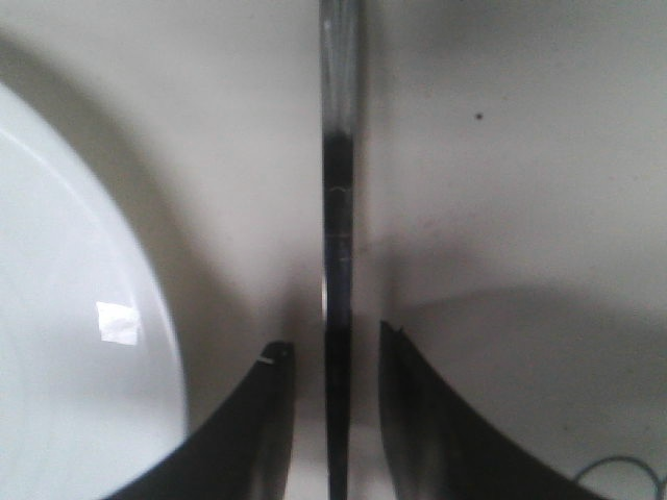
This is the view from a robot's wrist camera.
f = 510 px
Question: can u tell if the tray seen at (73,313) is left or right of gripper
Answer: Left

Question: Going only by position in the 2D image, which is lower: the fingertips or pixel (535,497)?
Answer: Pixel (535,497)

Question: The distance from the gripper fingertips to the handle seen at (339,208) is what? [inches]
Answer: 1.5in

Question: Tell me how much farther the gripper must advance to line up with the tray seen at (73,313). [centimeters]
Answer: 1.1cm

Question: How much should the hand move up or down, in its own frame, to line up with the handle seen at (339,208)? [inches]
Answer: 1.4in up

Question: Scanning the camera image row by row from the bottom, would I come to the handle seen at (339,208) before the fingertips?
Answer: No

